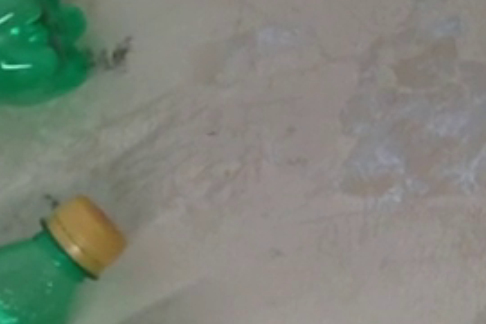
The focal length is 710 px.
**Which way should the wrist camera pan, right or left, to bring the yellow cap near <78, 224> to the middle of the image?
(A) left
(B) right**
(A)

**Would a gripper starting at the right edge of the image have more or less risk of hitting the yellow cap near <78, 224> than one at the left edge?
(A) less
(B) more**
(A)

